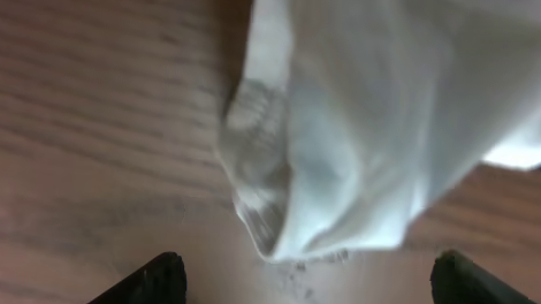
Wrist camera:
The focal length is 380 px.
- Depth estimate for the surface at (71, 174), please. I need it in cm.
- 14.9 cm
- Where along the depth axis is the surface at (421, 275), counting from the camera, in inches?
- 6.2 in
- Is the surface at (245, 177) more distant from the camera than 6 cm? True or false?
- true
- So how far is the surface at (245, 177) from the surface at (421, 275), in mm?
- 95 mm
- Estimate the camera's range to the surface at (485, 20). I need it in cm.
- 9.0 cm
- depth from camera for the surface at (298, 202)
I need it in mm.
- 99 mm
